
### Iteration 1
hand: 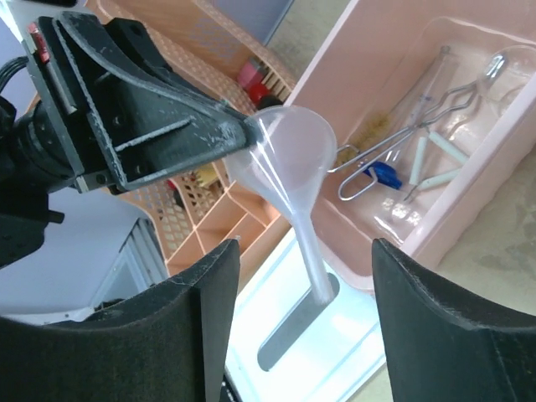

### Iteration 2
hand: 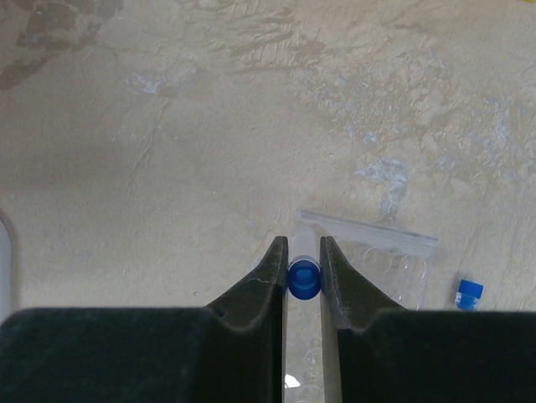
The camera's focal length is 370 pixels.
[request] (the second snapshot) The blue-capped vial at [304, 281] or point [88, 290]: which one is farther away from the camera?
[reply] Point [88, 290] is further away.
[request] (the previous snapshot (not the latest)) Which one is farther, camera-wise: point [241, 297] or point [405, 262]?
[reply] That's point [241, 297].
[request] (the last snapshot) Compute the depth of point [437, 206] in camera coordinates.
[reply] Estimated at 0.213 m.
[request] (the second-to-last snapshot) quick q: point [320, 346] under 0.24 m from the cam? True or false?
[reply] False.
